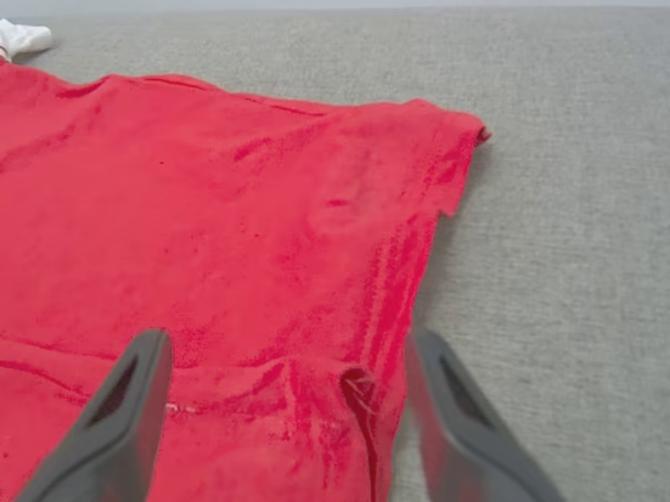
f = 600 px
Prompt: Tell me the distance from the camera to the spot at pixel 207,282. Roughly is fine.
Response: 22 centimetres

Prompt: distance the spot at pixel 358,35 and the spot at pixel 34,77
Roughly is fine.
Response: 18 centimetres

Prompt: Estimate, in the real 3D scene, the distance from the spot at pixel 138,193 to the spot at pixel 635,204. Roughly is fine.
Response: 20 centimetres

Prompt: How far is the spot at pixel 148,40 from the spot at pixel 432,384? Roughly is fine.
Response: 35 centimetres

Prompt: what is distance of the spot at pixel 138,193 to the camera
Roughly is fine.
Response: 26 centimetres

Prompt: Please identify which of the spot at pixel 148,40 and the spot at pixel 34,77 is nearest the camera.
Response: The spot at pixel 34,77

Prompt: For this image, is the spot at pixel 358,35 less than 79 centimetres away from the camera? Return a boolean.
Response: True

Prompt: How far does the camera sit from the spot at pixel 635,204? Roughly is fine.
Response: 24 centimetres

